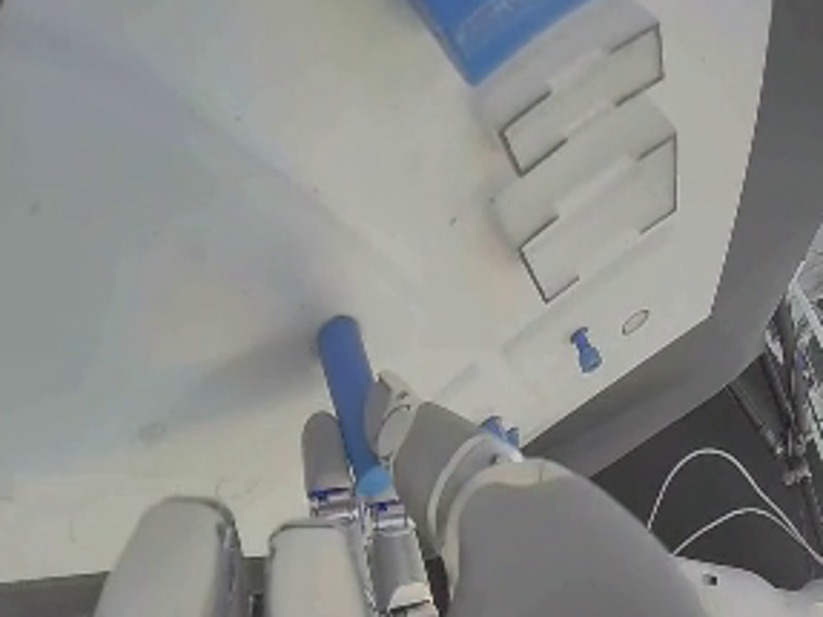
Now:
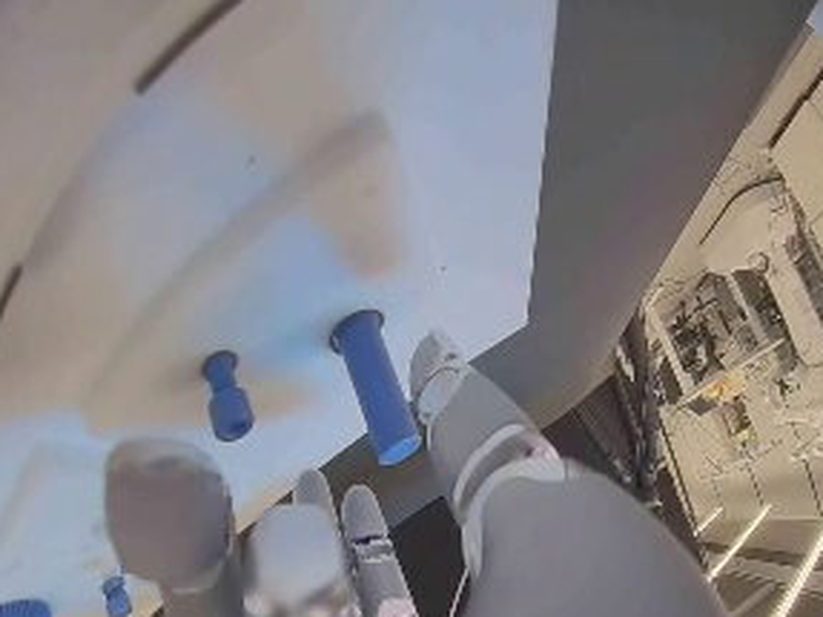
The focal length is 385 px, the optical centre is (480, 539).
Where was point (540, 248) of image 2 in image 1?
[725, 268]
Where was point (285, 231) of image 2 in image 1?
[629, 270]
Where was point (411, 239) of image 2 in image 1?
[670, 272]
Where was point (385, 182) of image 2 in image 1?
[668, 247]
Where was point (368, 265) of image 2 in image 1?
[650, 285]
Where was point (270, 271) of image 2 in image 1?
[617, 287]
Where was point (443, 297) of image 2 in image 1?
[674, 300]
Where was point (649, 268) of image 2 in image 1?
[792, 267]
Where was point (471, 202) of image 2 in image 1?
[698, 251]
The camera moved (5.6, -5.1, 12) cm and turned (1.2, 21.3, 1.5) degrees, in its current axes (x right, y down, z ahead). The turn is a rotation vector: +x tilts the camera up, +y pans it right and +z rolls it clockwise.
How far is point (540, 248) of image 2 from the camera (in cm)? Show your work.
In image 1: (725, 268)
Lens distortion: too large to triangulate
Depth by eye ≈ 16.3 cm
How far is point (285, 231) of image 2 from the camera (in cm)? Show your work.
In image 1: (629, 270)
Lens distortion: too large to triangulate
Depth by eye ≈ 8.0 cm
